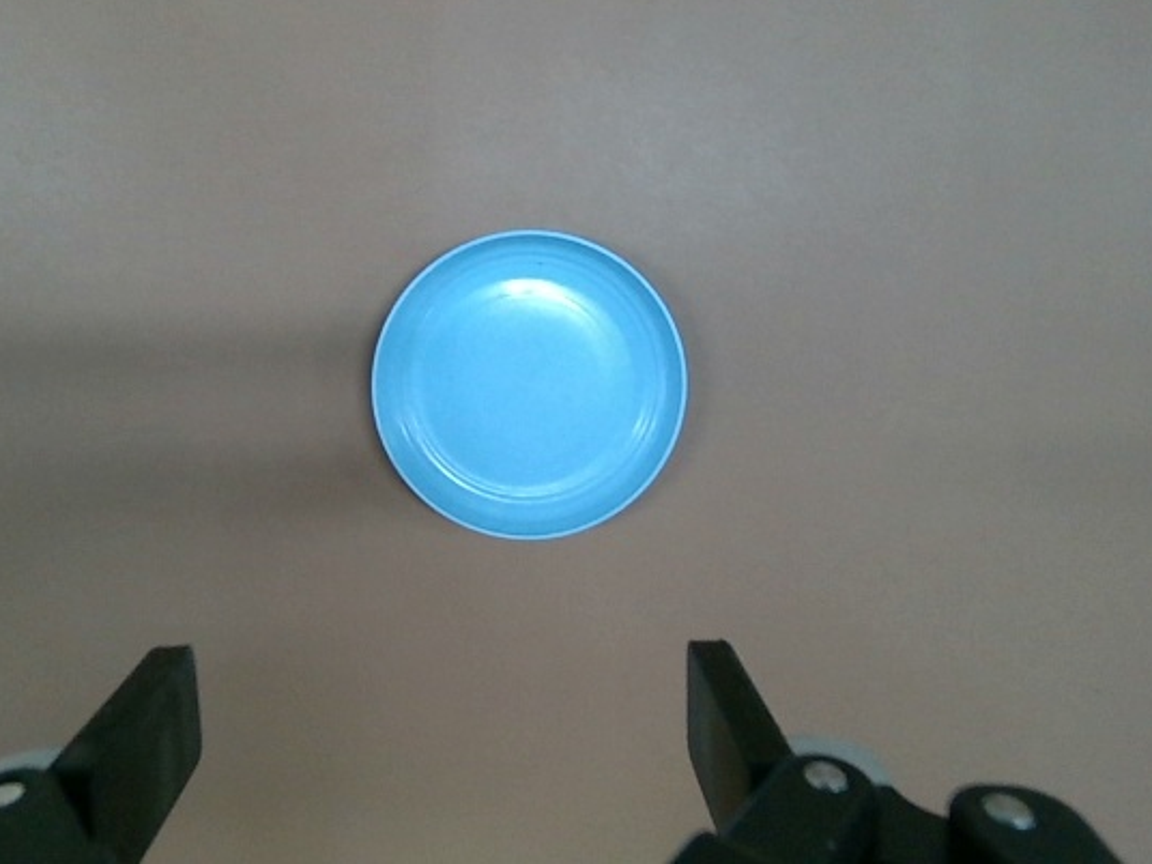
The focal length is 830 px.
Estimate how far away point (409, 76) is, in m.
0.517
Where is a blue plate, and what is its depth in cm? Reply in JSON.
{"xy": [529, 357], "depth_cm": 53.6}
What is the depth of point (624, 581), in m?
0.562
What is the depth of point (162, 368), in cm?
54.2
